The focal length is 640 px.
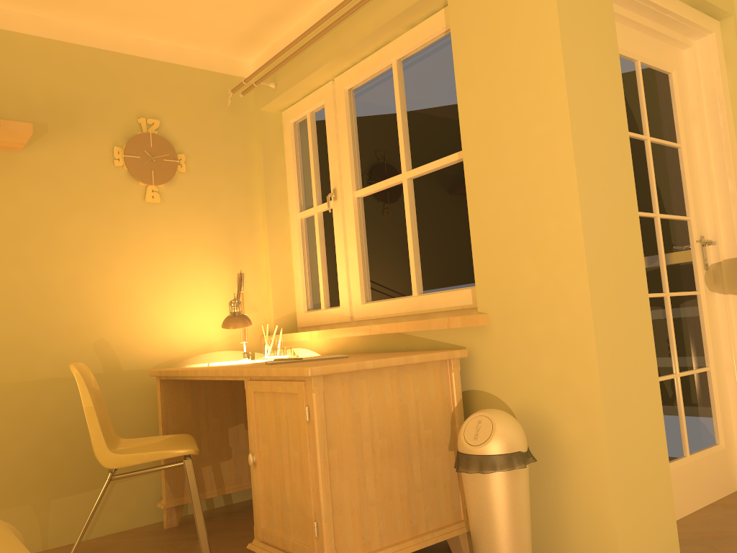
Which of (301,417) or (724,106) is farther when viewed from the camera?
(724,106)

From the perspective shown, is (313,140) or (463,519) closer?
(463,519)

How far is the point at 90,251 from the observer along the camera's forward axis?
299 cm

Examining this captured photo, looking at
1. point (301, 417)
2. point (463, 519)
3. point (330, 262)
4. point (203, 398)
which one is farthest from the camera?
point (330, 262)

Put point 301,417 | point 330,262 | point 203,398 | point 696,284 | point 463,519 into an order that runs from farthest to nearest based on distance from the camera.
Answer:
point 330,262 → point 203,398 → point 696,284 → point 463,519 → point 301,417

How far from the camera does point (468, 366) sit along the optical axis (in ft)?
7.68

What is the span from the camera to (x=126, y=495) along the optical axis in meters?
2.95

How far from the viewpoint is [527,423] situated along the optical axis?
213 cm

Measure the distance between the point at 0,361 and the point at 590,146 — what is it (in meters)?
2.49

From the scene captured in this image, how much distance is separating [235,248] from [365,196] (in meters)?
0.83

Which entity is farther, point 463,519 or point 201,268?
point 201,268

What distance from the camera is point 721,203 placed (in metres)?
2.87

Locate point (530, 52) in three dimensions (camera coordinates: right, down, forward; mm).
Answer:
(534, -740, 2108)

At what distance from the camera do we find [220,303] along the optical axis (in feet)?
11.0

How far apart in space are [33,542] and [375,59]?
8.49ft

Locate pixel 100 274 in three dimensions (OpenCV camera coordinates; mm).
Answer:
(-1260, -8, 3000)

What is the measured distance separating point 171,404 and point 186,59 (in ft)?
5.92

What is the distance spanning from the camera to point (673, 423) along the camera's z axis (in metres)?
2.54

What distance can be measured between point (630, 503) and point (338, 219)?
1.85m

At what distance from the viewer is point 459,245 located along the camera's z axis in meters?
2.58

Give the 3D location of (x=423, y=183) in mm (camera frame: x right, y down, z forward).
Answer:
(237, -401, 2746)

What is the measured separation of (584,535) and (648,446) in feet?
1.14

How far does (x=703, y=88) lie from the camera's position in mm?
2927
